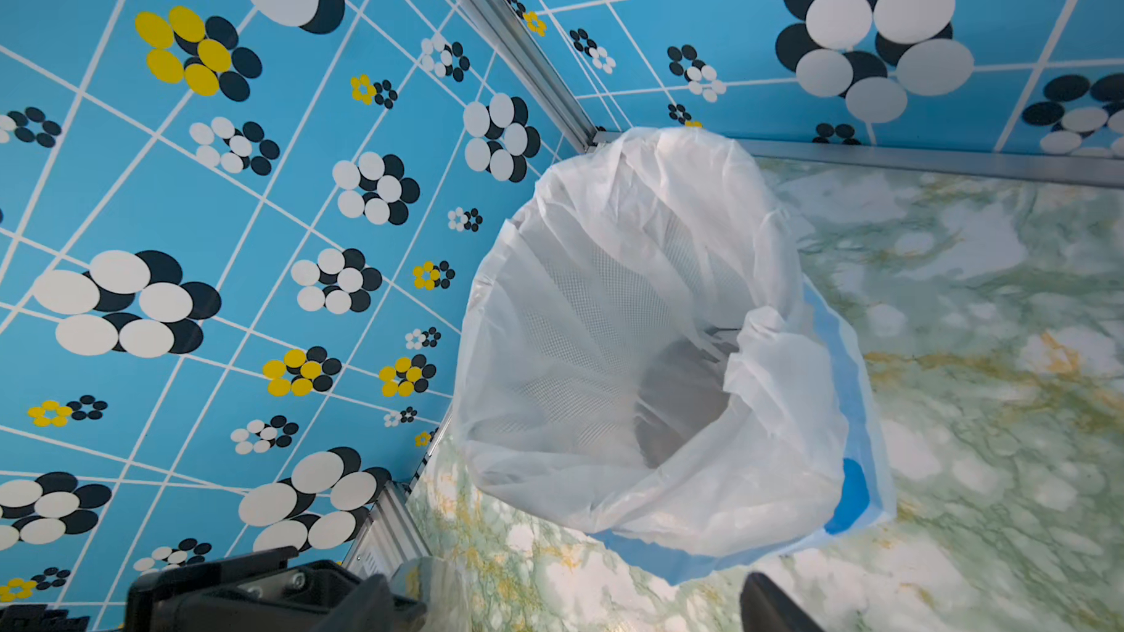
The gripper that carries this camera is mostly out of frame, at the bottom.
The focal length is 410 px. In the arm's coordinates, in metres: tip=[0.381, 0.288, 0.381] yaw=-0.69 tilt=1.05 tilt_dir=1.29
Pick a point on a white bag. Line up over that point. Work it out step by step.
White bag: at (649, 417)
Where the gripper would land: (794, 584)
Error right in the picture ≈ -0.106 m
Error up in the picture ≈ 0.156 m
Picture right, in the arm's axes = (cos(yaw), sin(yaw)) = (cos(-0.69), sin(-0.69)) = (0.771, -0.637)
Picture up, in the arm's axes = (-sin(yaw), cos(yaw)) = (0.637, 0.771)
Move = error right · picture right + error up · picture up = -0.106 · (0.771, -0.637) + 0.156 · (0.637, 0.771) = (0.018, 0.188) m
Target = tip + move = (0.381, 0.288) + (0.018, 0.188) = (0.399, 0.476) m
Distance to move = √(0.018² + 0.188²) = 0.189 m
Lined up before moving (within 0.02 m)? 0.189 ≥ 0.02, so no
